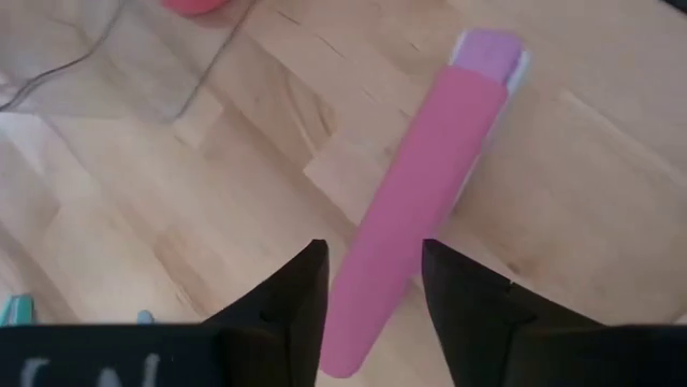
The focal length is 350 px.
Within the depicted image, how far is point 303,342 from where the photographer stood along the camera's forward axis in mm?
69

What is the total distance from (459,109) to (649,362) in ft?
0.434

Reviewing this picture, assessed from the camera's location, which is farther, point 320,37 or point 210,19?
point 210,19

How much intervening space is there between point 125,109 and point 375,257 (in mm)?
265

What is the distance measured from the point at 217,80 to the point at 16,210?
264 millimetres

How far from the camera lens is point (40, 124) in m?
0.329

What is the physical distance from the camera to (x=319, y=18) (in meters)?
0.235

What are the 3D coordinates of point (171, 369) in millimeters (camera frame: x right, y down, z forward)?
(-18, 18, 36)

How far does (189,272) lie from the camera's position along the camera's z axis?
27.5cm

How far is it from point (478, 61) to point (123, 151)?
28.6 centimetres

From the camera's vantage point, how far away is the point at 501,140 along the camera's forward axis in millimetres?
201

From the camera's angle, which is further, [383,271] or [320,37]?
[320,37]

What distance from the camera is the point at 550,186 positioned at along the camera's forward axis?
19.4 cm

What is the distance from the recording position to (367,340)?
0.503ft

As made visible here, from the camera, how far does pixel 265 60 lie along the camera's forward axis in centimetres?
24.9

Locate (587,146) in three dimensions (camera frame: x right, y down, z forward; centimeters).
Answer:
(13.2, -2.7, 18.8)

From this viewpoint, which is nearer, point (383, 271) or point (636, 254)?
point (383, 271)

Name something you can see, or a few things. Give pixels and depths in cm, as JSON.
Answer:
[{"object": "pink stapler", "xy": [413, 225], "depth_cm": 15.1}]
